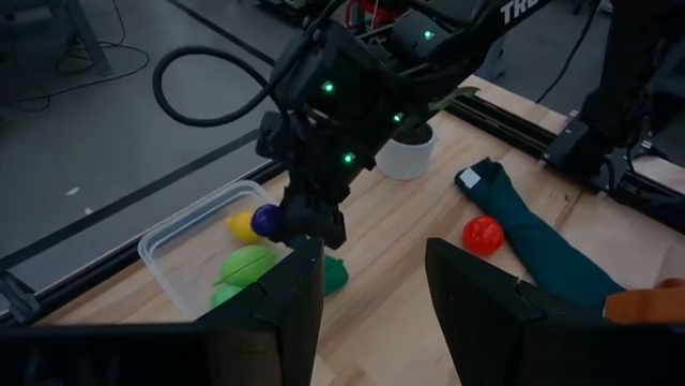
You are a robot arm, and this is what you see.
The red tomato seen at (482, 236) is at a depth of 48.9 centimeters.
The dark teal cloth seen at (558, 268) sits 48.6 centimeters from the camera.
